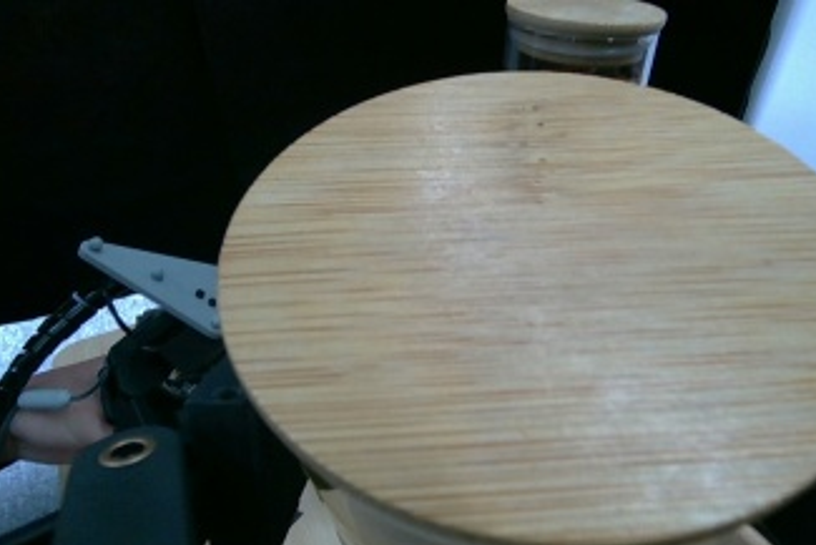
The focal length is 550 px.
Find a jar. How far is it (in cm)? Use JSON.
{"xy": [573, 36], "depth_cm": 21.3}
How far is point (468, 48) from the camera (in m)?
1.364
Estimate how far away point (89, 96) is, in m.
0.995
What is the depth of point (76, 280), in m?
1.168
